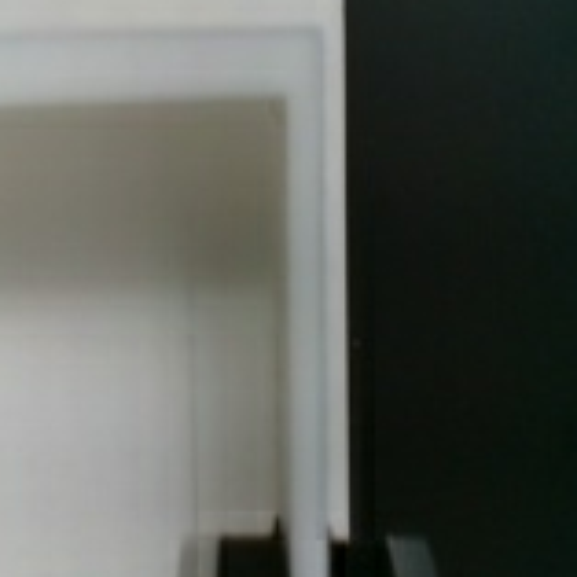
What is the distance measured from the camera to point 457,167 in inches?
7.39

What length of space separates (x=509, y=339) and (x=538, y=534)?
3.9 centimetres

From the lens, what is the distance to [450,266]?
19.0cm

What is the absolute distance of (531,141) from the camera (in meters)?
0.190

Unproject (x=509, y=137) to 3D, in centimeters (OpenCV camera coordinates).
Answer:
(7.0, -2.7, 18.9)

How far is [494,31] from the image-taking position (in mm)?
186

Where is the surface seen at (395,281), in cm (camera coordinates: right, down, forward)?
(3.4, -0.1, 18.8)

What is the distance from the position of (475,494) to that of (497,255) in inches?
1.78

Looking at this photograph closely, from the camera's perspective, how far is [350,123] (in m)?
0.183

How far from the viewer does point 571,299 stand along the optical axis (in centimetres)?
19.6

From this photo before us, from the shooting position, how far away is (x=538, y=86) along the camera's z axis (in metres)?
0.189

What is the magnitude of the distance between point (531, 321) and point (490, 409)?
0.021 m

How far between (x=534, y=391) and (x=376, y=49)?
8.3 centimetres

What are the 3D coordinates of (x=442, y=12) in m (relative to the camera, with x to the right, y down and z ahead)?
(0.048, -0.049, 0.184)

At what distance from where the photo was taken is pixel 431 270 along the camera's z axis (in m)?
0.189

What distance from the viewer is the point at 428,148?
18.6 centimetres

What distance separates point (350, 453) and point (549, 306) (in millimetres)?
71

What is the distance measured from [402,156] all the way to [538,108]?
0.045 meters
